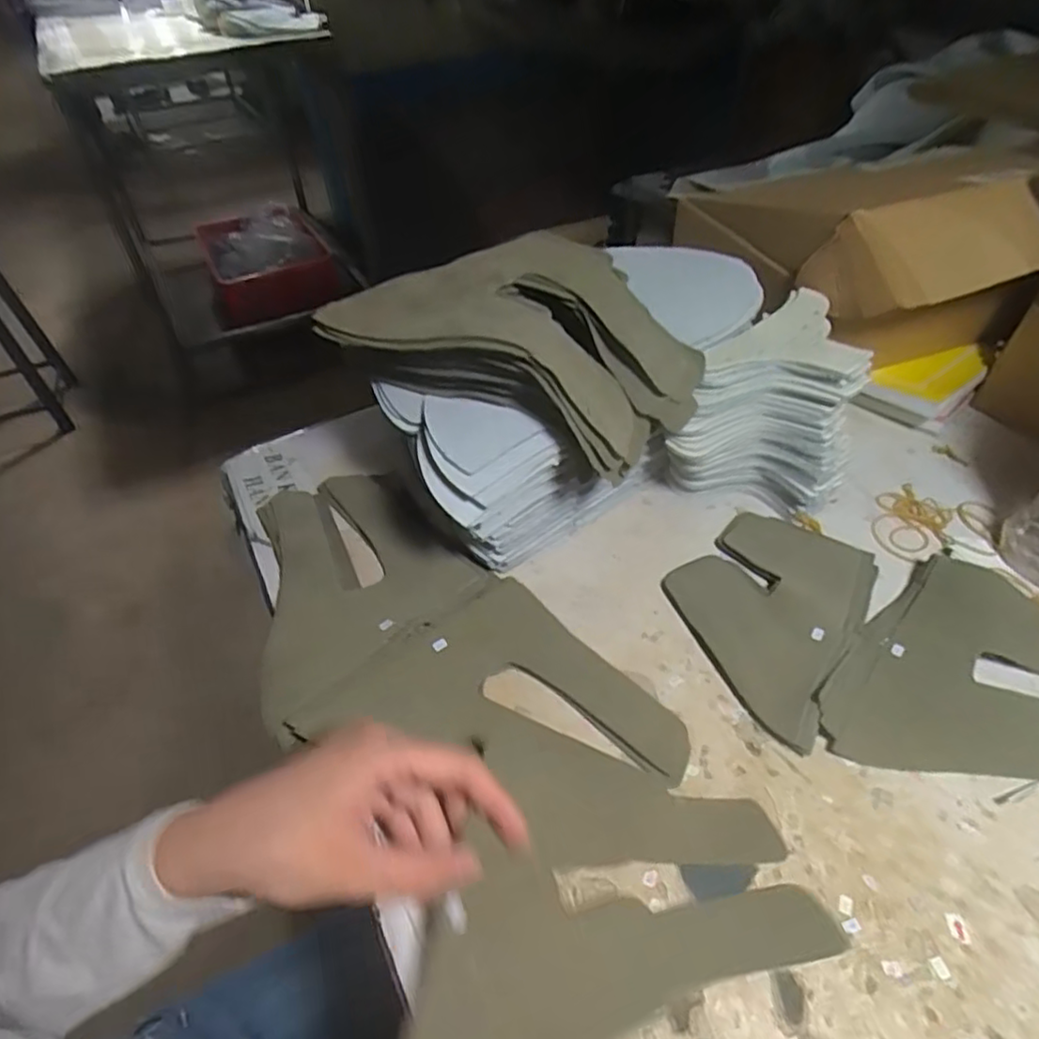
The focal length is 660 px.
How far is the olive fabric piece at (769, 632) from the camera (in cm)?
39.7
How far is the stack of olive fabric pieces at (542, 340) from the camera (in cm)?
38.0
